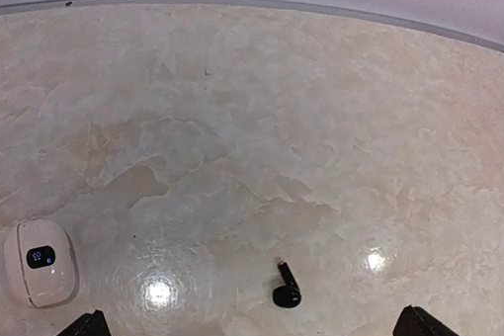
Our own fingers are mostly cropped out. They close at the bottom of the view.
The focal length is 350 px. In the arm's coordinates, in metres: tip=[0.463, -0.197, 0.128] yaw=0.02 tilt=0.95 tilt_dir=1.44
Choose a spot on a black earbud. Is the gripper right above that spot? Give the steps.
Black earbud: pixel (287, 296)
Going straight down, the gripper lands at: (212, 332)
Error right in the picture ≈ 0.047 m
Error up in the picture ≈ 0.022 m
Picture right, in the arm's axes = (cos(yaw), sin(yaw)) = (cos(0.02), sin(0.02)) = (1.000, 0.020)
Picture up, in the arm's axes = (-sin(yaw), cos(yaw)) = (-0.020, 1.000)
Move = error right · picture right + error up · picture up = 0.047 · (1.000, 0.020) + 0.022 · (-0.020, 1.000) = (0.047, 0.023) m
New position = tip + move = (0.463, -0.197) + (0.047, 0.023) = (0.510, -0.174) m
Length of the move = √(0.047² + 0.023²) = 0.052 m
Lined up (within 0.02 m)? 0.052 ≥ 0.02, so no
